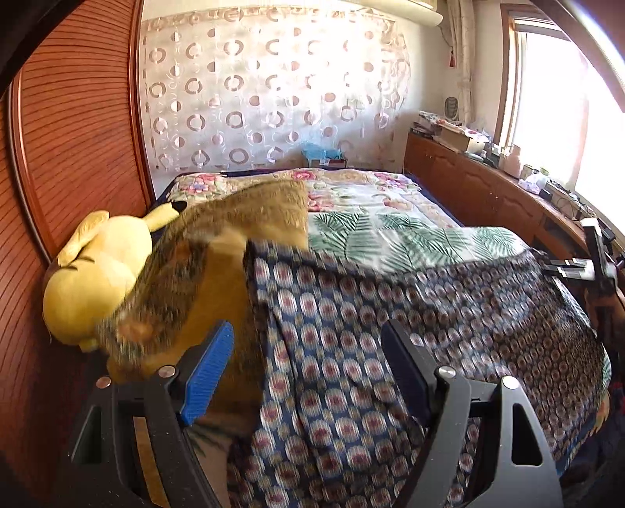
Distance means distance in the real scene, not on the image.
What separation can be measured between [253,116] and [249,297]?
1.888 m

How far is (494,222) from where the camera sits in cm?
121.4

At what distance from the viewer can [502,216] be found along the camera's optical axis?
1.140 m

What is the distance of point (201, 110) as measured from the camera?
146.2 cm

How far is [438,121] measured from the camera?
4.896ft

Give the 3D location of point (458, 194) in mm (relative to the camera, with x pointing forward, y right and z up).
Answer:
(1499, 1133, 520)

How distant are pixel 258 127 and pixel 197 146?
1.683ft

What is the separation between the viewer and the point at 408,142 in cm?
193.7

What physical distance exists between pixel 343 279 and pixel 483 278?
237 mm

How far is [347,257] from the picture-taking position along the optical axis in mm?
320

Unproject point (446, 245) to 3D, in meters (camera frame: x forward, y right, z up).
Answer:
(0.358, 0.236, 0.031)

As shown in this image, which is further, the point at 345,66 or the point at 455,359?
the point at 345,66

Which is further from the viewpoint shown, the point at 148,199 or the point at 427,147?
the point at 427,147

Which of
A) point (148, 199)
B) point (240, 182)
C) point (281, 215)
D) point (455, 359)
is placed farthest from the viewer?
point (240, 182)

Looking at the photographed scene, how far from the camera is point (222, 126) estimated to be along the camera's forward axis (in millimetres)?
1589

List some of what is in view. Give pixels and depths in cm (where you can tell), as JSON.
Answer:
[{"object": "yellow plush toy", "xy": [93, 273]}, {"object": "patterned garment", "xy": [351, 312], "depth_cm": 18.5}, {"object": "wooden headboard", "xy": [70, 136]}, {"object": "brown furry cloth", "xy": [242, 218], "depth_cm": 25.9}, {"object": "wooden counter", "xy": [488, 187], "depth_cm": 121.1}, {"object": "bed", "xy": [390, 218], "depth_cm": 72.0}]

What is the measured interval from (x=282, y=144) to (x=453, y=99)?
1698 mm

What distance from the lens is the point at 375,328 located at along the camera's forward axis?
185 mm
